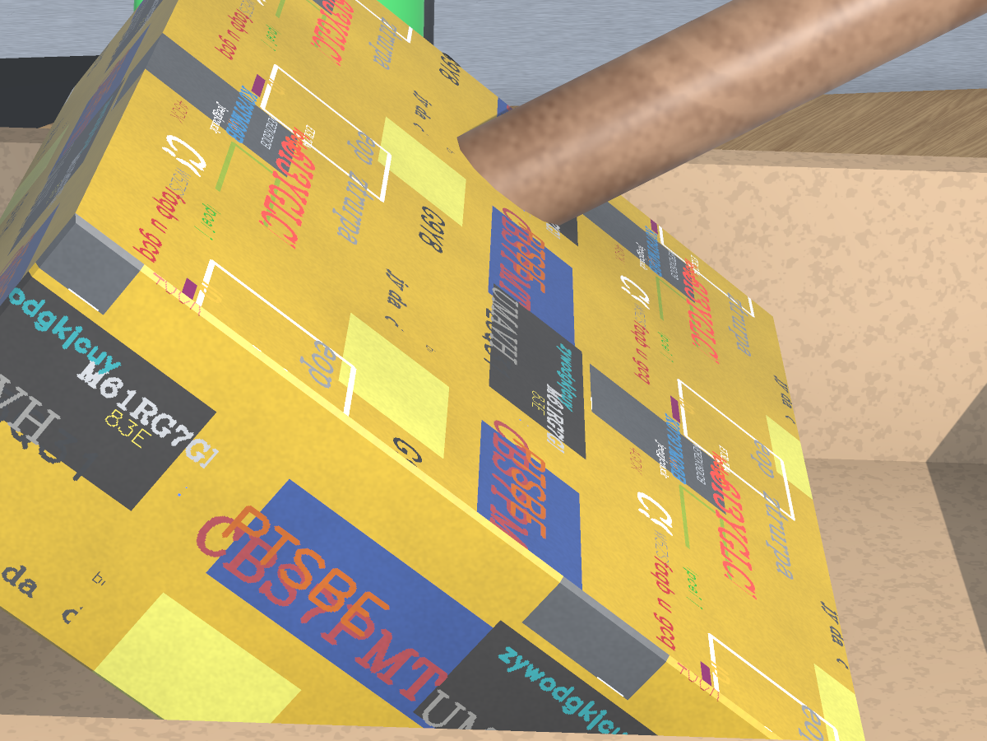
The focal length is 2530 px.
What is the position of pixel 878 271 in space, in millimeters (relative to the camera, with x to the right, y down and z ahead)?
(88, -23, 575)

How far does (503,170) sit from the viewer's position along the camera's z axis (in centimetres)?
48.6

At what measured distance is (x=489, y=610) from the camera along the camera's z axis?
366mm

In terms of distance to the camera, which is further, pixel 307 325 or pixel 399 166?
pixel 399 166

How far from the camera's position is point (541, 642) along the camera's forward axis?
0.37 m

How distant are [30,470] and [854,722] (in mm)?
136

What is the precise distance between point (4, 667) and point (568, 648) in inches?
6.66

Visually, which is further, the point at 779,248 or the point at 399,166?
the point at 779,248

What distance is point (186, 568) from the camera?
364mm

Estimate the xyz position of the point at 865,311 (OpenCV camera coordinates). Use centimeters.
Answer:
(8.5, -1.3, 57.9)

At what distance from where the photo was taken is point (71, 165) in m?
0.40

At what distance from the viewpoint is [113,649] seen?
37.0 cm

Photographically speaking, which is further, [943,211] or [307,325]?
[943,211]

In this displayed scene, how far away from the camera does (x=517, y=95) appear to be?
3184mm

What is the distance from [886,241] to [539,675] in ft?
0.76

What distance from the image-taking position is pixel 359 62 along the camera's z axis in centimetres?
48.7

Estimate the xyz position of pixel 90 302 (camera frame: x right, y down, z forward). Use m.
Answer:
(-0.055, -0.009, 0.347)

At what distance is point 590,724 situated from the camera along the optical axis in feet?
1.23

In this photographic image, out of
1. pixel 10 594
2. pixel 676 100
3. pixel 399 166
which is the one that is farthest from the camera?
pixel 676 100

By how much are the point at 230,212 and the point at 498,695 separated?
83 millimetres

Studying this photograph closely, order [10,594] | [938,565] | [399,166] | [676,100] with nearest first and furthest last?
[10,594] < [399,166] < [676,100] < [938,565]

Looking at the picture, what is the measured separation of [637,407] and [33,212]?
0.11m

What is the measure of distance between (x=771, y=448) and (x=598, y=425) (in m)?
0.07
